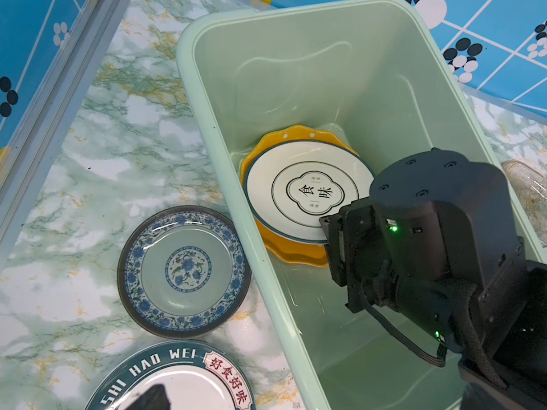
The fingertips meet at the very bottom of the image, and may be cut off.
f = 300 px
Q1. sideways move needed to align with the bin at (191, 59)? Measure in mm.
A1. left by 95 mm

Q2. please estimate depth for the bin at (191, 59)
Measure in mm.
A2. 242 mm

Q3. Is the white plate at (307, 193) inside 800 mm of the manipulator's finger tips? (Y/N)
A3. Y

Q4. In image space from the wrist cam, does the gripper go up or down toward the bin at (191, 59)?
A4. up

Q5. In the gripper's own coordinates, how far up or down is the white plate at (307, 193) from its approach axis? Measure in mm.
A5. down by 58 mm

